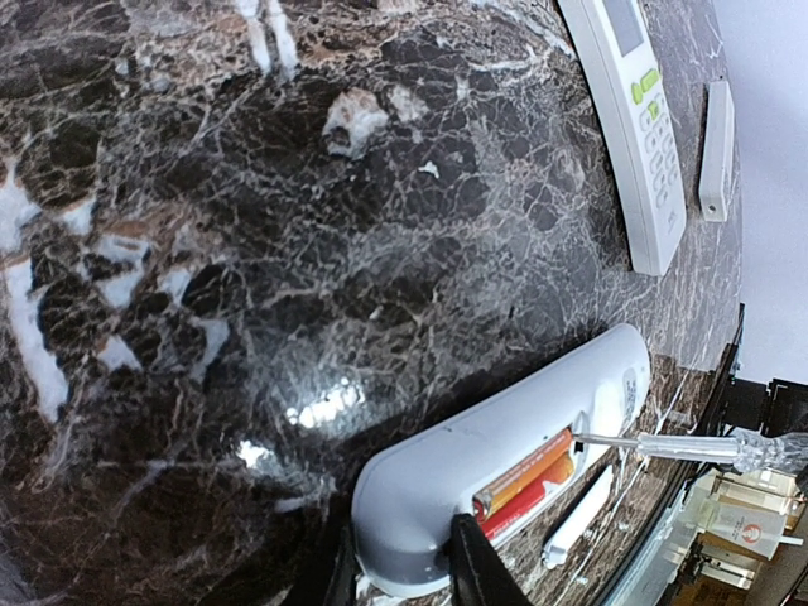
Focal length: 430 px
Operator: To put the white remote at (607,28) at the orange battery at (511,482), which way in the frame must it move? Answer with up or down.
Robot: down
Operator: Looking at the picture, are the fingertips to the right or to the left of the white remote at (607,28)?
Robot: left
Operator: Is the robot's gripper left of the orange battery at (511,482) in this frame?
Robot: yes
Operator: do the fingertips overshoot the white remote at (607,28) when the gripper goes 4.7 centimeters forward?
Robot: no
